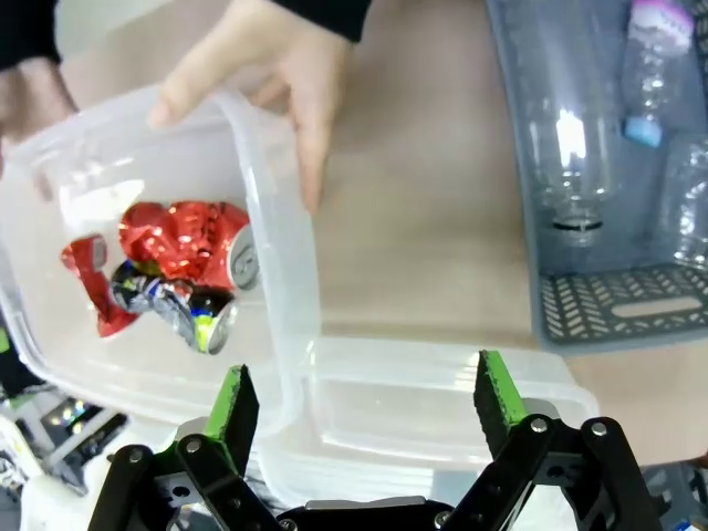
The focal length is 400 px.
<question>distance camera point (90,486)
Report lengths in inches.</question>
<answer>22.4 inches</answer>
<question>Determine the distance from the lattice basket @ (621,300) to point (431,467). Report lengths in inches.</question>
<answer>12.3 inches</answer>
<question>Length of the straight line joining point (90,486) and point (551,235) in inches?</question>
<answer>33.3 inches</answer>
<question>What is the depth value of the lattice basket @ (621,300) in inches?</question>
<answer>10.6 inches</answer>
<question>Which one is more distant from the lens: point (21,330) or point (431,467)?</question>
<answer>point (431,467)</answer>
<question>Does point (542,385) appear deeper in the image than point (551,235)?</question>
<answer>no</answer>
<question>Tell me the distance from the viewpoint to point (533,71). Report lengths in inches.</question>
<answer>11.3 inches</answer>
